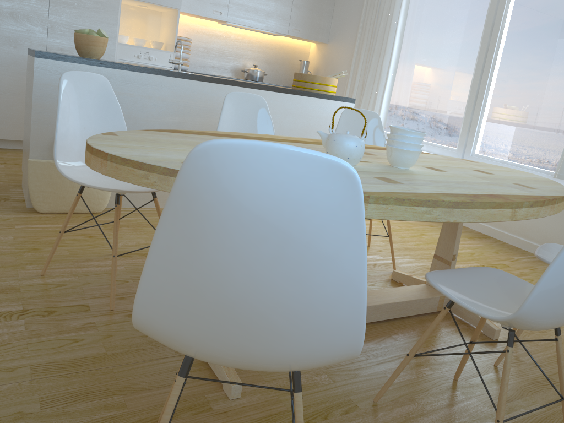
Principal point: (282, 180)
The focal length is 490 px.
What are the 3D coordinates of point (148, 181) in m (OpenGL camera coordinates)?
(-0.36, 0.00, -1.30)

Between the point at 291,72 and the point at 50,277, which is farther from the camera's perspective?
the point at 291,72

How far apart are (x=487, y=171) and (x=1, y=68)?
4080 mm

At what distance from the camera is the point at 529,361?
2.07 meters

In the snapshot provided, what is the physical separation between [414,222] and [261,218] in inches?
143

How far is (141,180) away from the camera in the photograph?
1.31 meters

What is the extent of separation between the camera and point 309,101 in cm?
385

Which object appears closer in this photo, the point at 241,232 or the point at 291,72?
the point at 241,232

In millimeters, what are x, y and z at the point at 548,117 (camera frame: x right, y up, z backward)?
(2085, 494, -3810)

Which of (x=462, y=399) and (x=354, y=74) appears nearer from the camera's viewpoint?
(x=462, y=399)

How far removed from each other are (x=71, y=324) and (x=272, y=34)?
4.87 meters

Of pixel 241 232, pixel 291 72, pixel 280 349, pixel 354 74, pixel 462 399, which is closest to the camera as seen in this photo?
pixel 241 232

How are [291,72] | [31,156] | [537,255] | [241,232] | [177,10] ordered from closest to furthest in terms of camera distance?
1. [241,232]
2. [537,255]
3. [31,156]
4. [177,10]
5. [291,72]

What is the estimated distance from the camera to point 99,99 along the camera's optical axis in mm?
2257

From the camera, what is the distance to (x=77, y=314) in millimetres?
1882

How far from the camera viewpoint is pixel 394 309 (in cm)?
223

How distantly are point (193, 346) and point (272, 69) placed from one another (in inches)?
223

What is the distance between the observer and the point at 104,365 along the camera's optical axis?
5.24ft

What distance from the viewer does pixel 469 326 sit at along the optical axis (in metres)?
2.31

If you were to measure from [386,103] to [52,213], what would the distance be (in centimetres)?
347

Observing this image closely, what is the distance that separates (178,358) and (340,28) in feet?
16.5

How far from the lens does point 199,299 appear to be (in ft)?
2.72

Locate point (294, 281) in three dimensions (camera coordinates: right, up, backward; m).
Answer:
(0.02, -0.16, -0.80)
